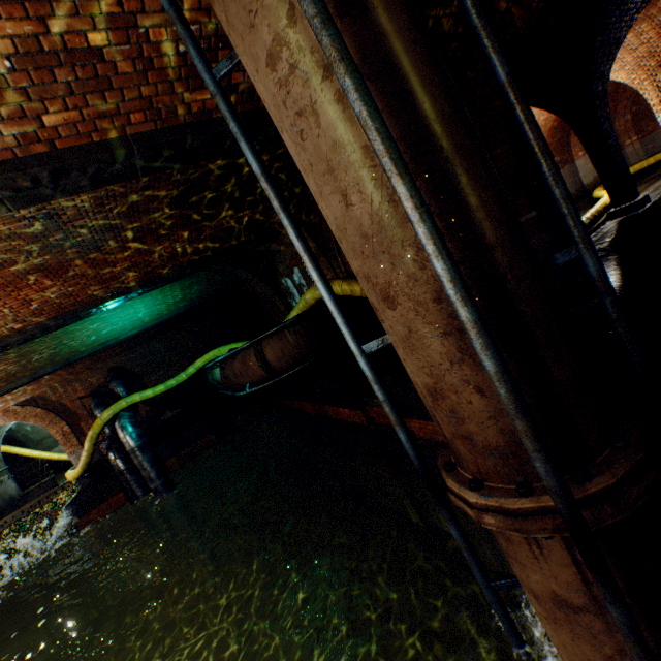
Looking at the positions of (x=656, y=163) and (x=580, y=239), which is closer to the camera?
(x=580, y=239)

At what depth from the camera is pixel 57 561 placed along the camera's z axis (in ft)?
40.2

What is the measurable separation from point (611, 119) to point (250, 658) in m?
28.6

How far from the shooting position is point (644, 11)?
8648 mm

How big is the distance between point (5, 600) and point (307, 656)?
37.2 feet

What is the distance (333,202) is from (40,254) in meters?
5.64

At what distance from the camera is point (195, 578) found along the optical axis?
41.7 ft

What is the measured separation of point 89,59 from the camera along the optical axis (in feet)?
8.72

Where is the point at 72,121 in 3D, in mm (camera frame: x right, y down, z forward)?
(-2315, -1879, 2969)

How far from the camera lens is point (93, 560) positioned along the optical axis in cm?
1255

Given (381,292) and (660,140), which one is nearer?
(381,292)

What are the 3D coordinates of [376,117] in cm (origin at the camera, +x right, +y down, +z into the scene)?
(19, -88, 136)

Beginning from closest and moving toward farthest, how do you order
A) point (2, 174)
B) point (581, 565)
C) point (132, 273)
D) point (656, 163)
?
point (581, 565) < point (2, 174) < point (132, 273) < point (656, 163)

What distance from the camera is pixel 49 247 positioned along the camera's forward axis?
16.8 ft

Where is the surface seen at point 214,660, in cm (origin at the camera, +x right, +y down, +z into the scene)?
(-328, 932, 934)

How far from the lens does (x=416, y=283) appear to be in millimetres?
1775

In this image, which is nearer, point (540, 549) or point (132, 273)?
point (540, 549)

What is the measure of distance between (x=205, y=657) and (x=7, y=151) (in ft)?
42.5

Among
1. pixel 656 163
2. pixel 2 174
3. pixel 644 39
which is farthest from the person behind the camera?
pixel 656 163

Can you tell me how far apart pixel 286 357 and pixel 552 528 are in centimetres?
654

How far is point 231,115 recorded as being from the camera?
7.38 ft

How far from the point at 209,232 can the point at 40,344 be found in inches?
243

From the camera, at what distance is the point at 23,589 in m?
11.8
